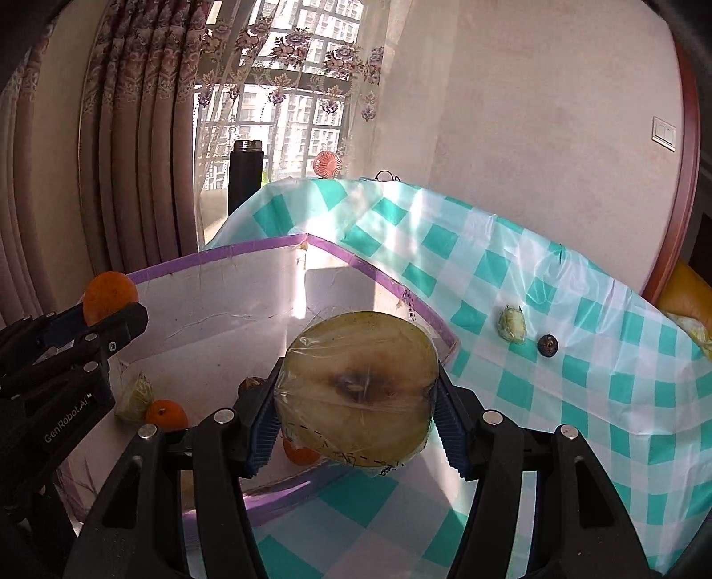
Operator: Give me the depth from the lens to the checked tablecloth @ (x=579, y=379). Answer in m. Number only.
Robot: 0.338
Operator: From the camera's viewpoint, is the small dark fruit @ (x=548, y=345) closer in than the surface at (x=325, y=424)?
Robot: Nope.
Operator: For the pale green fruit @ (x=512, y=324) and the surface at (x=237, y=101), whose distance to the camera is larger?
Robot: surface at (x=237, y=101)
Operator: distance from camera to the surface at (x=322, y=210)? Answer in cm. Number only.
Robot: 39.4
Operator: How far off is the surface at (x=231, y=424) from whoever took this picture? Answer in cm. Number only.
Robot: 7.0
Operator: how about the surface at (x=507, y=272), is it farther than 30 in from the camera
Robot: Nope.
